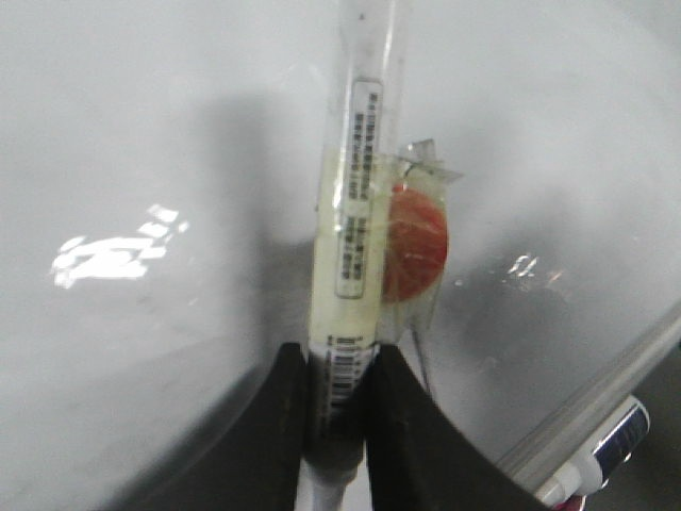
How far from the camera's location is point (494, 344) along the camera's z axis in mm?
210

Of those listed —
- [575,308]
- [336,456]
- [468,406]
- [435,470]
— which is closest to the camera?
[435,470]

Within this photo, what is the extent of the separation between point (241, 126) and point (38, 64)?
0.152ft

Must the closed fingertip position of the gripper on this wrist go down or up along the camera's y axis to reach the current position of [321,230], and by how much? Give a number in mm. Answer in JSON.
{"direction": "up", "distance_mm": 34}

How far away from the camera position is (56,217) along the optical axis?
109 millimetres

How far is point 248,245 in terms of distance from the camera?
13.7 cm

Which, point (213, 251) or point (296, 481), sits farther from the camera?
point (213, 251)

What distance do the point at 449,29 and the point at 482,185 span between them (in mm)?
60

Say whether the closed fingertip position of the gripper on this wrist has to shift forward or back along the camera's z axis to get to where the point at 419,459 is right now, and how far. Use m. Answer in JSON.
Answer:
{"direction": "back", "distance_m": 0.044}

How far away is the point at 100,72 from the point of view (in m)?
0.115

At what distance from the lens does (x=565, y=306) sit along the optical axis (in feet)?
0.818

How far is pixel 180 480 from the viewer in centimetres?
6.6

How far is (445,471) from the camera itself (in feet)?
0.229

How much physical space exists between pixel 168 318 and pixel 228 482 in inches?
2.53

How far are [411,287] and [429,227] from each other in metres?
0.016

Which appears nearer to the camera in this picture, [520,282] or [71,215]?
[71,215]

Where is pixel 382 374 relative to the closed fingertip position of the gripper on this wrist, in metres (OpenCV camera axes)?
(0.008, -0.007, -0.018)

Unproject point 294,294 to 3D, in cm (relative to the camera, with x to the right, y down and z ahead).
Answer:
(-1.3, 1.7, 14.6)

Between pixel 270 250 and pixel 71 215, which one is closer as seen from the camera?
pixel 71 215

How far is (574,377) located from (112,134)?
22.8cm

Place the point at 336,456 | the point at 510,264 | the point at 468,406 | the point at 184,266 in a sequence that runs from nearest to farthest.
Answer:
the point at 336,456 < the point at 184,266 < the point at 468,406 < the point at 510,264

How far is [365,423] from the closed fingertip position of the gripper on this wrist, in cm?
1.2

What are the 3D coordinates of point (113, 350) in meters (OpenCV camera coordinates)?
(-0.050, 0.025, 0.115)

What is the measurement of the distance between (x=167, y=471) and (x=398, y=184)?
93 mm

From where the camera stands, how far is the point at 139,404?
11.9cm

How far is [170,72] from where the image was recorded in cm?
12.5

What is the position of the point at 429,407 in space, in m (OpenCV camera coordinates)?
(0.015, 0.029, 0.088)
